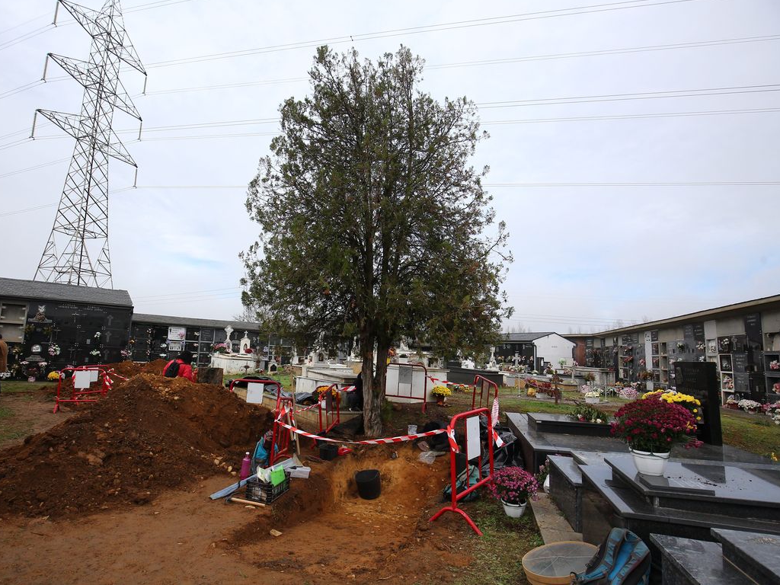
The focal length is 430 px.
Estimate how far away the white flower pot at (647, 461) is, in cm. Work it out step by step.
Edges: (630, 453), (669, 457)
Real span ≈ 35.7 cm
Apparent span = √((669 - 630)² + (457 - 453)²) = 39 px
Depth = focal length × real span / apparent span = 430 × 35.7 / 39 = 393.6 cm
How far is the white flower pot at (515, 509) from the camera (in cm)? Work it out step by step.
Edges: (502, 507), (526, 508)
Real span ≈ 31.0 cm
Apparent span = √((526 - 502)² + (508 - 507)²) = 24 px
Depth = focal length × real span / apparent span = 430 × 31.0 / 24 = 555.4 cm
